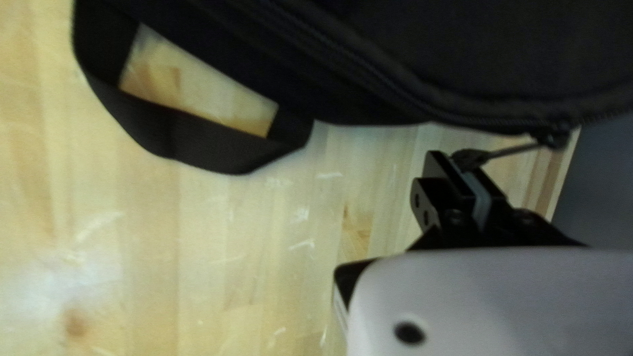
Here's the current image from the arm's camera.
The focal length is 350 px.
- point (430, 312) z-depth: 67 millimeters
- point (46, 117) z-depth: 152 millimeters
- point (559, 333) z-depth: 63 millimeters
